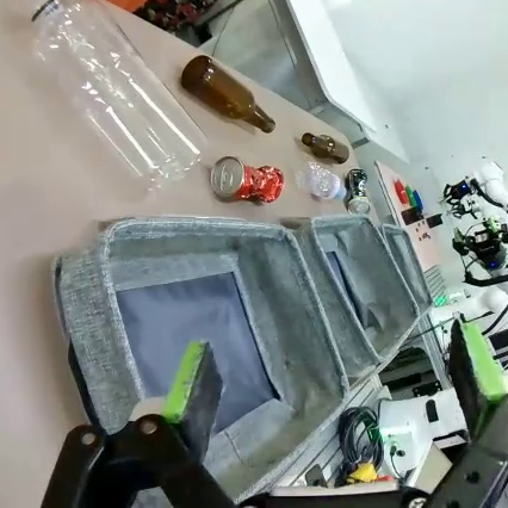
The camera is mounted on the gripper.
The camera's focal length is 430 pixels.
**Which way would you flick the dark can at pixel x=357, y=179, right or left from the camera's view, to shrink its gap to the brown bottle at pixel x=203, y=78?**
left

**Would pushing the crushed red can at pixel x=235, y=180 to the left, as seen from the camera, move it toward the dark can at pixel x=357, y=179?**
no

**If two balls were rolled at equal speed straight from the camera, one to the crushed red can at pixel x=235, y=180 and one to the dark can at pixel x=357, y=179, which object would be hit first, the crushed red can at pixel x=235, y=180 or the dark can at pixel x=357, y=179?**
the crushed red can

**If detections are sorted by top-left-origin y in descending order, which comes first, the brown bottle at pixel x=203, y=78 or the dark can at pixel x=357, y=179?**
the dark can

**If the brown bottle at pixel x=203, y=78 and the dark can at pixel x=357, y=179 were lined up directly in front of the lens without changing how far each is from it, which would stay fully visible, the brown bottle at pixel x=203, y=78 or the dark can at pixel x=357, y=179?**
the brown bottle

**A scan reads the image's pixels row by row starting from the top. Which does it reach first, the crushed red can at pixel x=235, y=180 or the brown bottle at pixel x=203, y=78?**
the brown bottle

